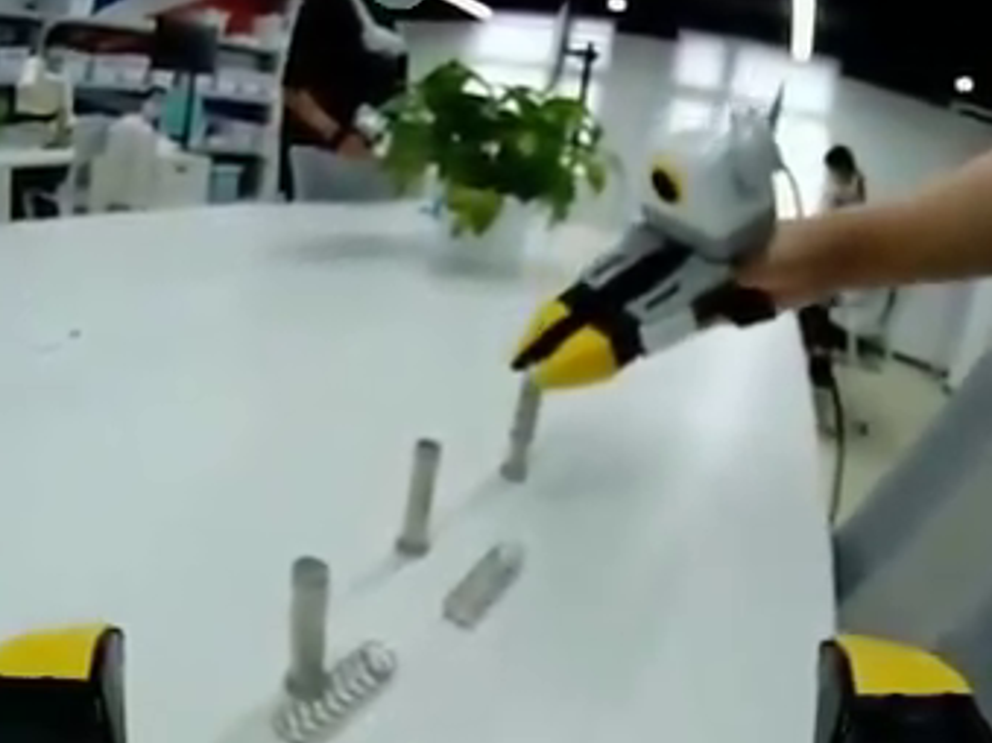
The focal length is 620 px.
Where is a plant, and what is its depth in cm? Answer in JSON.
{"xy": [498, 141], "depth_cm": 90.9}
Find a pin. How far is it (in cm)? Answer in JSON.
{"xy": [414, 542], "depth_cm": 28.5}
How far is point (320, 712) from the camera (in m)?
0.179
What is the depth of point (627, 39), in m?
4.452
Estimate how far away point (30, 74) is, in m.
2.557
